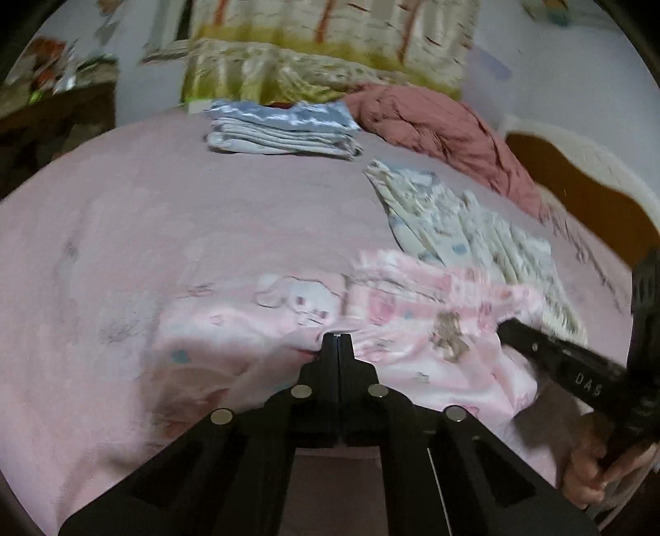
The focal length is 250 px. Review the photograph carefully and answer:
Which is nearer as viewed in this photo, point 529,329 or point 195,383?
point 195,383

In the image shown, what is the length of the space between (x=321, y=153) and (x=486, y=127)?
940 millimetres

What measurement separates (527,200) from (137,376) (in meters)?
1.125

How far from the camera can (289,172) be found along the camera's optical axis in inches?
14.18

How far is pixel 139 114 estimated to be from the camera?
871 mm

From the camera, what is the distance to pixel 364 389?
8.0cm

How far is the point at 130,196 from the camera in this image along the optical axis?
0.222m

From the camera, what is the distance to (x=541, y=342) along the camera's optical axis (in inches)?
5.01

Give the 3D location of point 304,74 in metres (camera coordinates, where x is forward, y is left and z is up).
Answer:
(0.937, 0.117, 0.967)

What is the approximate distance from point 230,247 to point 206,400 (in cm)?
13.0

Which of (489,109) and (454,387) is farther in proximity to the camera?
(489,109)

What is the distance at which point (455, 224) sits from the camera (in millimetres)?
334

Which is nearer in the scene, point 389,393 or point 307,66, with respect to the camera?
point 389,393

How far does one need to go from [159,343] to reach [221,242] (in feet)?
0.351

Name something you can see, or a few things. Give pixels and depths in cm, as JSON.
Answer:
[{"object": "pink bed sheet", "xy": [164, 215], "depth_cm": 20.9}]

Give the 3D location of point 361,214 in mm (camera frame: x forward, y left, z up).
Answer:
(297, -39, 73)

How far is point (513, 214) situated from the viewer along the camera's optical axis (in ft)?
1.937

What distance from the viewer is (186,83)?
2.464ft
